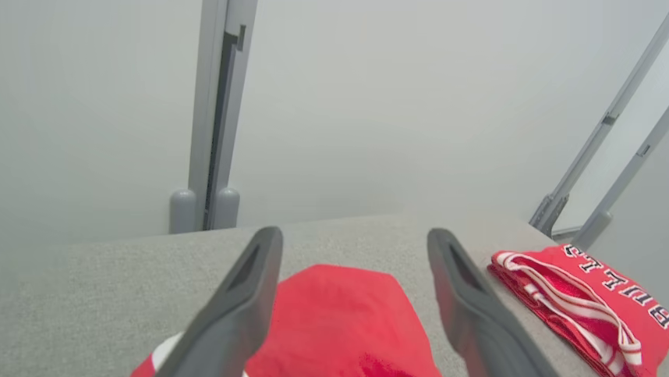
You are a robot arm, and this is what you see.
Prompt: Say which is more distant from the camera: the jersey seen at [594, 303] or point [84, 74].
Response: point [84, 74]

Prompt: Guess how far point [621, 9] is from the lens.
Response: ~83.8cm

Prompt: Range to point [137, 43]?
Response: ~49.6cm

Prompt: Is it the case that point [77, 319] lies farther from the camera than point [159, 180]?
Response: no

